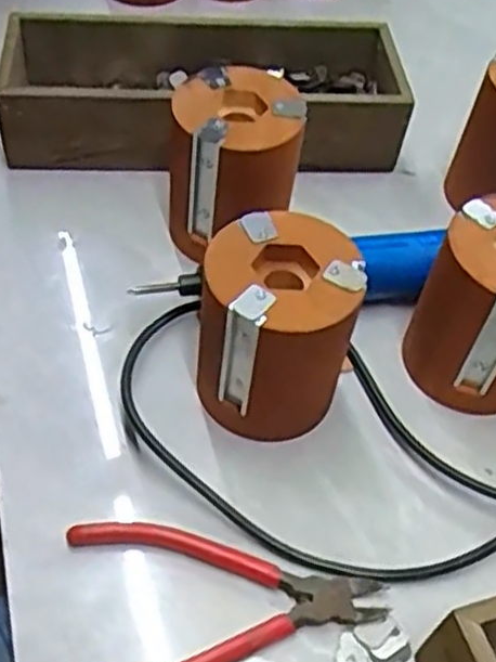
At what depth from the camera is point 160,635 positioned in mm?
367

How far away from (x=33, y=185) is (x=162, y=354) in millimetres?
176

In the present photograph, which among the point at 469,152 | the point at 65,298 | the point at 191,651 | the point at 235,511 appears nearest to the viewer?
the point at 191,651

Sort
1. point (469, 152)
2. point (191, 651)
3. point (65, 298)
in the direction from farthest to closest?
point (469, 152), point (65, 298), point (191, 651)

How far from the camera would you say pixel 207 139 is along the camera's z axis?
0.444 meters

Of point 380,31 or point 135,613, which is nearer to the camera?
point 135,613

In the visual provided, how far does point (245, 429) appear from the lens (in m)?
0.432

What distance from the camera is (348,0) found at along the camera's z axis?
72.1 centimetres

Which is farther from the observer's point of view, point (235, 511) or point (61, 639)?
point (235, 511)

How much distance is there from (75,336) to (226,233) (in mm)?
133

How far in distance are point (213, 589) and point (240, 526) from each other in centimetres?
3.6

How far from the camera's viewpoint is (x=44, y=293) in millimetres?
494

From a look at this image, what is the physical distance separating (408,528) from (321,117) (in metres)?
0.273

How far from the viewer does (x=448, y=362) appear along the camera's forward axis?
17.29 inches

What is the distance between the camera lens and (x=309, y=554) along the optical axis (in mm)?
397

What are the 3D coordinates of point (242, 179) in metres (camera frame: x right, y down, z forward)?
(-0.004, -0.087, 0.458)

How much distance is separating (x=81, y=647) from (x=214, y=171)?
25.9cm

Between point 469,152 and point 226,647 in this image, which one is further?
point 469,152

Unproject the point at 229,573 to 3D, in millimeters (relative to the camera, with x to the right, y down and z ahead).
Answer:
(-9, 118, 389)

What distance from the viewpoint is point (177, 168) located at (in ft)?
1.570

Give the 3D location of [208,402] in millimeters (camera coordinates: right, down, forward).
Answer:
(-22, 39, 434)

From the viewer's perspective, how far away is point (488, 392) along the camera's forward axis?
0.448 meters

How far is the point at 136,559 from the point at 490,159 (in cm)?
34.0
